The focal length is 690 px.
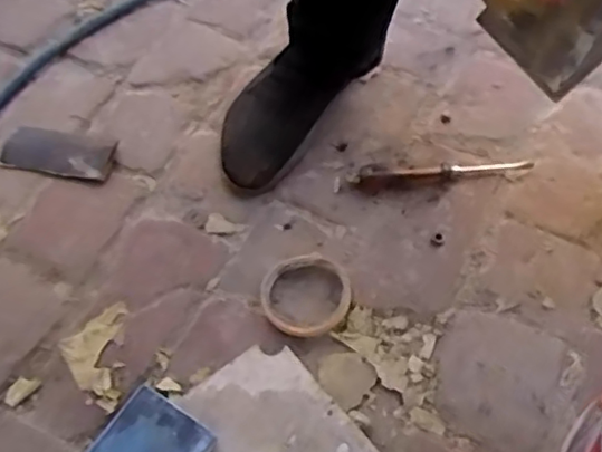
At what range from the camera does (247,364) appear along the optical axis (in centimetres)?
66.6

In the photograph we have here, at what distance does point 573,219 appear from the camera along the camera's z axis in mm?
740

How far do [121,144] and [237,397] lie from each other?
33.9 centimetres

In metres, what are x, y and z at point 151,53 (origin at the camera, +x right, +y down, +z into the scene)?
(-0.196, -0.227, 0.912)

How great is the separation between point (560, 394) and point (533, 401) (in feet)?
0.09

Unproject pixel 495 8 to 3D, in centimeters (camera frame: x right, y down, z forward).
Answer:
(12.0, -13.5, 41.7)

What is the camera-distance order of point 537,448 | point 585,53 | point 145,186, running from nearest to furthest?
point 585,53 < point 537,448 < point 145,186

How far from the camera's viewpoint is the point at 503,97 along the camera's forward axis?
0.84 m

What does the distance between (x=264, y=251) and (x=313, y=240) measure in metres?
0.05

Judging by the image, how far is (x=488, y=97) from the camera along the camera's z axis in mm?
845

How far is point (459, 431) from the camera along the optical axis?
63.7 centimetres

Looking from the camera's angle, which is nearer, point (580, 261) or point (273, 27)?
point (580, 261)

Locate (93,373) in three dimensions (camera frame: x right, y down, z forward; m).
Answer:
(-0.197, 0.140, 0.682)

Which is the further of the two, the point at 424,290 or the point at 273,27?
the point at 273,27

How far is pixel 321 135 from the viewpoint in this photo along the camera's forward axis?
818 mm

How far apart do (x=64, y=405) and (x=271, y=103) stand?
37.2cm

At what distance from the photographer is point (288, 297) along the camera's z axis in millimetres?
717

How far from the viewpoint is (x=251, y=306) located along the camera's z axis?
716 mm

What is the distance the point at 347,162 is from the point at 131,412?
13.95 inches

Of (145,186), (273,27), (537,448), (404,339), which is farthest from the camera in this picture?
(273,27)

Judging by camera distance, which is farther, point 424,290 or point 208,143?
point 208,143

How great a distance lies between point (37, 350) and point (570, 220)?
0.57 m

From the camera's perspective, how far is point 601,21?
402mm
